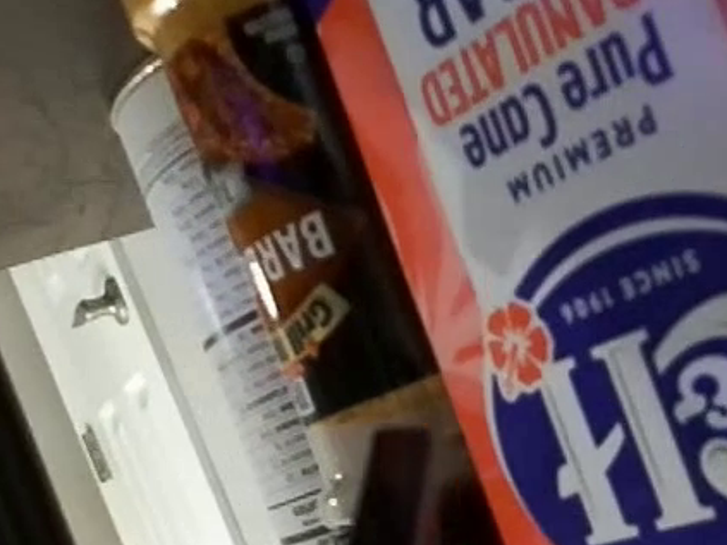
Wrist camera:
- How far from the camera would you say point (626, 231) is?
- 17.3 cm
- From this vantage point, how far off is point (334, 160)?
- 23.6 cm
- How far is point (626, 231) from point (205, 31)?
- 10.4 cm
- Point (215, 480) closer than point (88, 196)?
- no
- How far is point (52, 440) from where the picture was taken?
- 229.2 cm
- Estimate the true distance between point (88, 196) and point (215, 480).
- 126.9 cm
